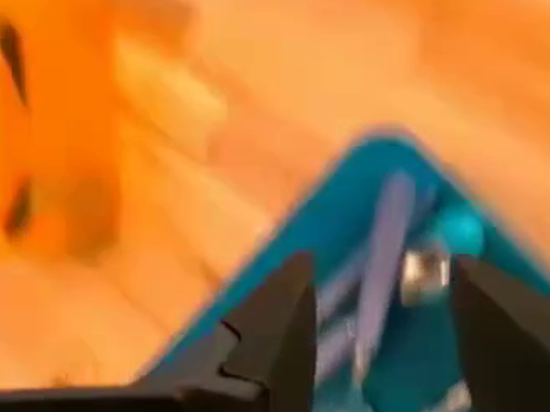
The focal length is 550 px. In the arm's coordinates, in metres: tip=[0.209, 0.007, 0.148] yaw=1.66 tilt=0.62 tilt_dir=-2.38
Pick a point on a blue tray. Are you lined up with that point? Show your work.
Blue tray: at (429, 353)
Going straight down, the gripper lands at: (510, 253)
Gap right in the picture ≈ -0.041 m
Gap up in the picture ≈ -0.050 m
Picture right, in the arm's axes = (cos(yaw), sin(yaw)) = (cos(1.66), sin(1.66)) = (-0.089, 0.996)
Picture up, in the arm's axes = (-sin(yaw), cos(yaw)) = (-0.996, -0.089)
Move = gap right · picture right + gap up · picture up = -0.041 · (-0.089, 0.996) + (-0.050) · (-0.996, -0.089) = (0.053, -0.036) m
New position = tip + move = (0.209, 0.007) + (0.053, -0.036) = (0.262, -0.029) m
Distance to move = √(0.053² + (-0.036)²) = 0.064 m
Lined up (within 0.02 m)? 0.064 ≥ 0.02, so no
